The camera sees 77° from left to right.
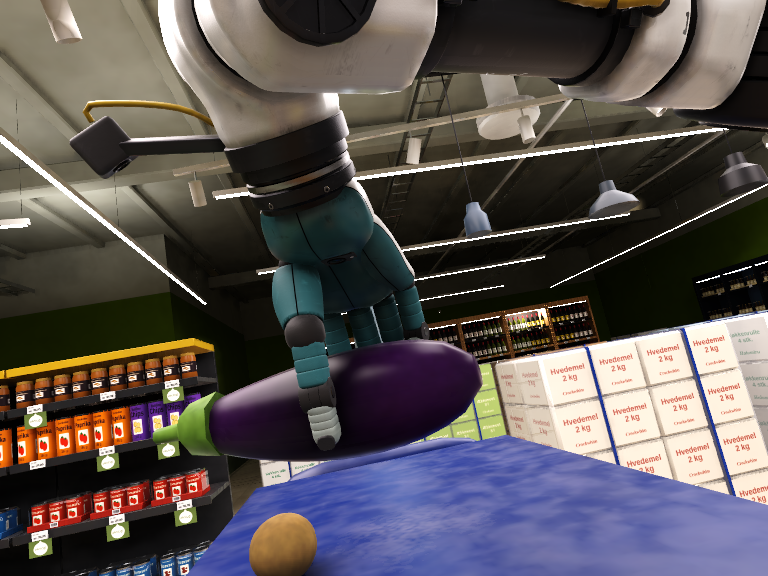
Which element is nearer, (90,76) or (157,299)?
(90,76)

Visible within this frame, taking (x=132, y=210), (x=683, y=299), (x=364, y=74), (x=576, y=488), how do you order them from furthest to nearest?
1. (x=683, y=299)
2. (x=132, y=210)
3. (x=576, y=488)
4. (x=364, y=74)

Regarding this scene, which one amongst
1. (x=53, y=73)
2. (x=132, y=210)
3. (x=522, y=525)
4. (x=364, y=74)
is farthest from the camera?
(x=132, y=210)

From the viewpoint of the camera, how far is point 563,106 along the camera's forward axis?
211.20 inches

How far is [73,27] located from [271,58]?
2418 mm

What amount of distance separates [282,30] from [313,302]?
5.77 inches

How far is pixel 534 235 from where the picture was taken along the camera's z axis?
11673 millimetres

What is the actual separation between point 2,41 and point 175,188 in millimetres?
2908

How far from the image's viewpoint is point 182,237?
813.8cm

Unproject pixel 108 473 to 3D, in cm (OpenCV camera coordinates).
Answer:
(-153.3, 103.2, 268.0)

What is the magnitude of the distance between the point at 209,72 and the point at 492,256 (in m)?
14.939

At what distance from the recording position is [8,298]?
24.854 feet

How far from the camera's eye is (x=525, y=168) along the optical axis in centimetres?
816.4

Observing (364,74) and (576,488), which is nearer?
(364,74)

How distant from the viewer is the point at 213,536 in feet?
8.747

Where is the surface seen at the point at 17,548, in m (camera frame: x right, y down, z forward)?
(-1.951, 1.387, 2.564)

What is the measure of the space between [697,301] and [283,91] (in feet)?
44.266

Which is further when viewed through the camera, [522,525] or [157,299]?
[157,299]

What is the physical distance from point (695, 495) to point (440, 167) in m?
4.326

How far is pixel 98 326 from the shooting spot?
761.9cm

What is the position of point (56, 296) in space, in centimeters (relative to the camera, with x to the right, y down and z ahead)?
(-520.1, 13.5, 765.1)

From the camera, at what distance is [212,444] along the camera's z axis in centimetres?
30.2

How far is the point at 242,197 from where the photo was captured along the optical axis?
7.215 m
